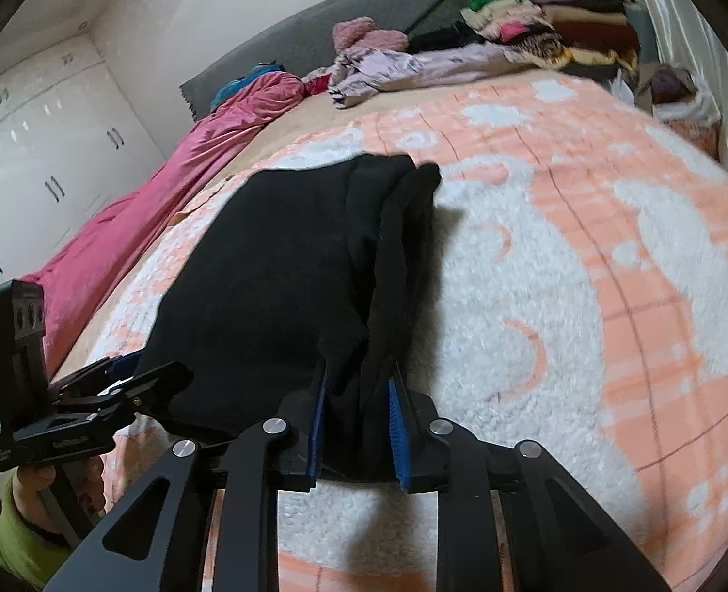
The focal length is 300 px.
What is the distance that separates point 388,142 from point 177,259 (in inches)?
14.77

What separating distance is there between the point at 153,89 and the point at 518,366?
10.120 ft

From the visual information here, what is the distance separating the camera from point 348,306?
0.135 m

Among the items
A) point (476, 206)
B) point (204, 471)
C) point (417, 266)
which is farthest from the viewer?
point (476, 206)

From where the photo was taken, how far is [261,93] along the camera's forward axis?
1.170 meters

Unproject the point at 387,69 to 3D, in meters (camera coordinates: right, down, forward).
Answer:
(0.071, -0.667, 0.686)

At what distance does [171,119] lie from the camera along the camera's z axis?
1894mm

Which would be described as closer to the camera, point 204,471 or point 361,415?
point 204,471

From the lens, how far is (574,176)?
19.4cm

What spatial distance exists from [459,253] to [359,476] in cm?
14.8

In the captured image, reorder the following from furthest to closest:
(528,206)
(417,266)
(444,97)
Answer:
(444,97) > (528,206) > (417,266)

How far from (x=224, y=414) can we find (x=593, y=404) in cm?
18.0

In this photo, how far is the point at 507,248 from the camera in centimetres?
17.5

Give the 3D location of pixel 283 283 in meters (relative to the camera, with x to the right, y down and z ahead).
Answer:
(-0.044, -0.007, 0.159)

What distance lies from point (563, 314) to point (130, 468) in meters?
0.340

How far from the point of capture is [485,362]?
0.132 meters

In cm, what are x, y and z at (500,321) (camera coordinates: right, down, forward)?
(7.1, 1.3, 14.3)

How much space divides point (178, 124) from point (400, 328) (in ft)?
9.589

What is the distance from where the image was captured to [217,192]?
23.36 inches

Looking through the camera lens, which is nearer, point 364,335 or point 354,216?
point 364,335

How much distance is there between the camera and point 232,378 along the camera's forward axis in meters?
0.146

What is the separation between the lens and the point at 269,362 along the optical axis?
14.4 centimetres

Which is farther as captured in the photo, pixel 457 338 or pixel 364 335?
pixel 457 338
